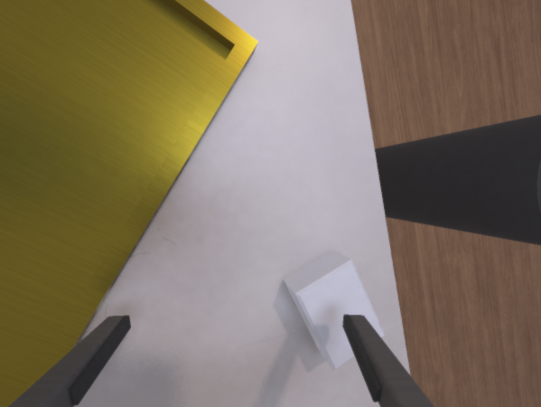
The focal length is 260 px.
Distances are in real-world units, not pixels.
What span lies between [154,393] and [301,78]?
16.7cm

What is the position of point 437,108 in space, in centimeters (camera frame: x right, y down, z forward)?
(57.9, -32.7, 91.0)

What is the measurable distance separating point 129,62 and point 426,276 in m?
1.094

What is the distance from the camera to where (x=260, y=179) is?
0.421ft

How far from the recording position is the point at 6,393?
106mm

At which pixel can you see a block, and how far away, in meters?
(328, 302), 0.119 meters

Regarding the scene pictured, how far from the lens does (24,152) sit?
0.101m

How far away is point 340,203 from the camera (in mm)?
140

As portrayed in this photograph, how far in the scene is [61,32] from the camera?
101mm

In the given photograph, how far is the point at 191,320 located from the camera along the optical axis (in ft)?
0.409

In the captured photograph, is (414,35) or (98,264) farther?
(414,35)

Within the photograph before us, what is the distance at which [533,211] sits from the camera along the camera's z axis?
6.15 inches

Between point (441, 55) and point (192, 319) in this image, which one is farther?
point (441, 55)

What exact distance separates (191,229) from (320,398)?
11.7cm

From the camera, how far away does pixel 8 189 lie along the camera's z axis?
0.331ft

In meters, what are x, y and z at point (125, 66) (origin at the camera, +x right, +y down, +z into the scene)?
(-0.060, -0.057, 0.108)

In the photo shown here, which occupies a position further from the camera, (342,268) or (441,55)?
(441,55)

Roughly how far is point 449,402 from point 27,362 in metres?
1.395
